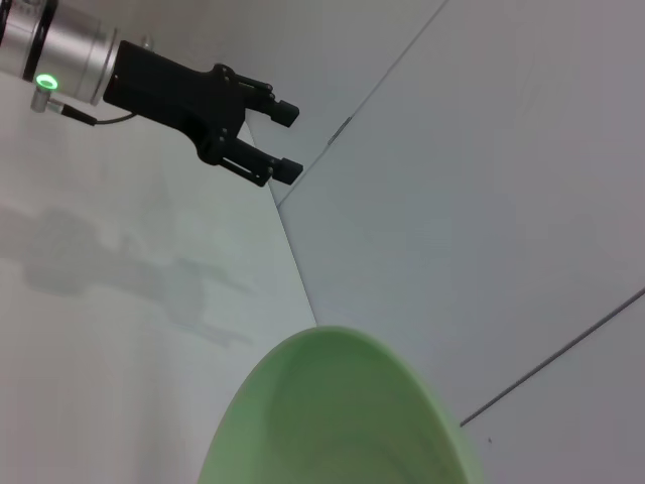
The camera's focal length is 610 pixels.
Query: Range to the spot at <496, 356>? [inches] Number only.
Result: 20.7
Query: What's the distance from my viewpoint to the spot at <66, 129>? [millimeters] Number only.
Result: 669
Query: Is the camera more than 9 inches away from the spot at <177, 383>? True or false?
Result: true
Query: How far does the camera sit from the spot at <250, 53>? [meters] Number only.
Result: 1.016
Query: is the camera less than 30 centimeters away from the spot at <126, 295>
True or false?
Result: false
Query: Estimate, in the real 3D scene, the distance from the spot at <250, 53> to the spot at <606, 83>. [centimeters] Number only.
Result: 64.5
